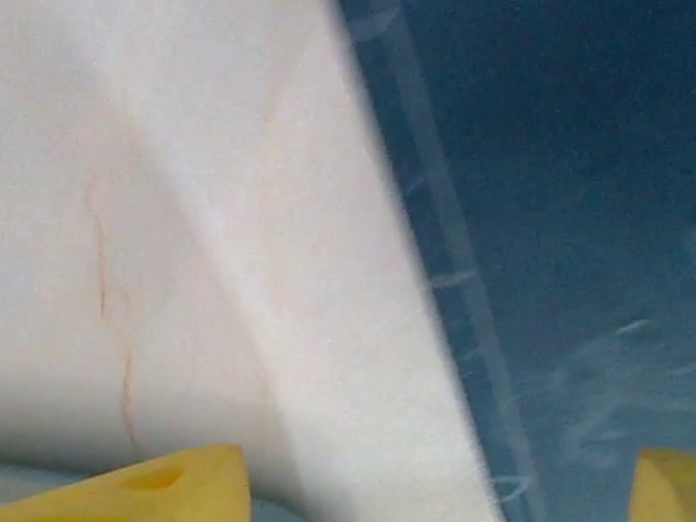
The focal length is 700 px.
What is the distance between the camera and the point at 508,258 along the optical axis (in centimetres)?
12.5

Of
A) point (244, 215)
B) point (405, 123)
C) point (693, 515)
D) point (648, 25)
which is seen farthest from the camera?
point (244, 215)

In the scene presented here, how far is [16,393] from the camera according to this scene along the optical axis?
20.0 cm

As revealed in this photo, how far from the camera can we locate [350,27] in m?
0.12

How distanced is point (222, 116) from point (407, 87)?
4.3cm

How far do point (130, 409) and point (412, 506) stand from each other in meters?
0.08

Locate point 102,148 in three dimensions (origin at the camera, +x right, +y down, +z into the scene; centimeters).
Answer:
(-5.3, -2.5, 15.6)

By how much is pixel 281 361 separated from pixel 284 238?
0.03 m

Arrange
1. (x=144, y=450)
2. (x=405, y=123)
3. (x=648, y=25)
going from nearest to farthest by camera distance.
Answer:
1. (x=648, y=25)
2. (x=405, y=123)
3. (x=144, y=450)

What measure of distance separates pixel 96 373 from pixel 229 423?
0.04 m

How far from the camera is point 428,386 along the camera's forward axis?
0.16m

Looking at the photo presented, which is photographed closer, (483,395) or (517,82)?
(517,82)

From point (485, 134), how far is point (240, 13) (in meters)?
0.05

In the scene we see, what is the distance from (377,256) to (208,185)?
39mm

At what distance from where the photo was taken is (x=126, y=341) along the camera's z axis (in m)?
0.18

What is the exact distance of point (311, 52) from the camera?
131 mm

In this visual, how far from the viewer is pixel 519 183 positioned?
119mm

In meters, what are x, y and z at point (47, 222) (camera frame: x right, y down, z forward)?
(-0.069, -0.009, 0.170)

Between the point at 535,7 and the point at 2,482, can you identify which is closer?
the point at 535,7

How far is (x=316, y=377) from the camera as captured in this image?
0.17 meters

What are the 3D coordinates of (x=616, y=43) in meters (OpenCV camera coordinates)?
(0.042, -0.034, 0.103)

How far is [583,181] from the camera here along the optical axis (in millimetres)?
114
